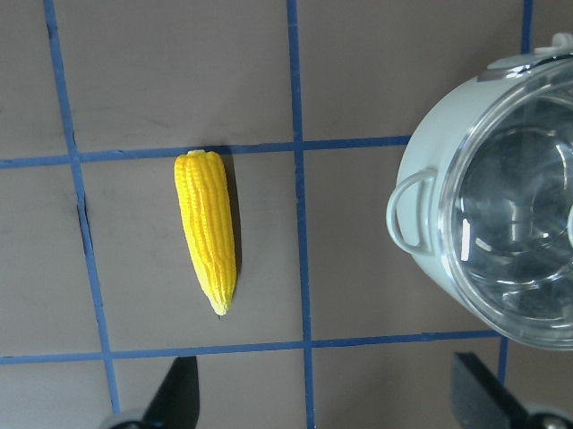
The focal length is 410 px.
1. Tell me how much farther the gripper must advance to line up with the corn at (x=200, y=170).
25.2 centimetres
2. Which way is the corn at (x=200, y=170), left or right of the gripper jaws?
left
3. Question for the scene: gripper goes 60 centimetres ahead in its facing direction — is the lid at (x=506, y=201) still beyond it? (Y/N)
N
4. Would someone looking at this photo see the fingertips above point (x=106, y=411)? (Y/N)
Y
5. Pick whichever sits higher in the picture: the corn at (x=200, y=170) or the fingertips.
the corn at (x=200, y=170)
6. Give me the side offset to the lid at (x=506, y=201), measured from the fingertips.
right: 20.7 centimetres
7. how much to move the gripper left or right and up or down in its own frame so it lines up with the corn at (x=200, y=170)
left: 9.9 centimetres, up: 7.6 centimetres
